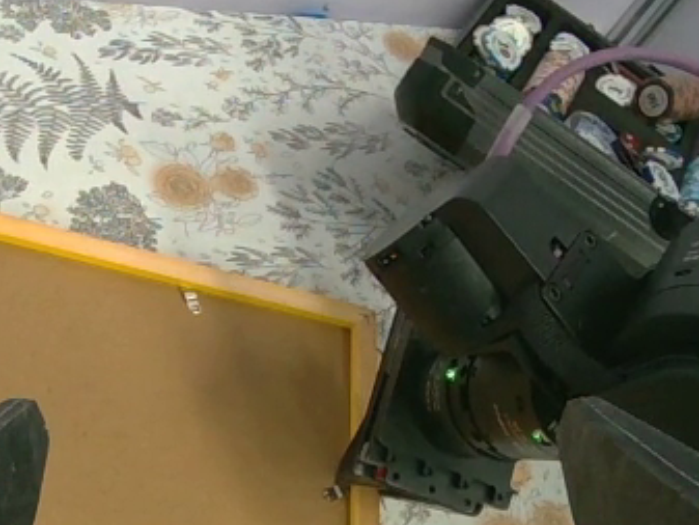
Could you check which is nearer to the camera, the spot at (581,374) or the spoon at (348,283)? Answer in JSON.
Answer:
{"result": null}
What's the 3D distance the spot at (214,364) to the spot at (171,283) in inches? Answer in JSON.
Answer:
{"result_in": 2.4}
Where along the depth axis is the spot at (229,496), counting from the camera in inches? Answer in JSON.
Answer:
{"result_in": 18.9}
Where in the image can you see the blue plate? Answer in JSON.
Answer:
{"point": null}
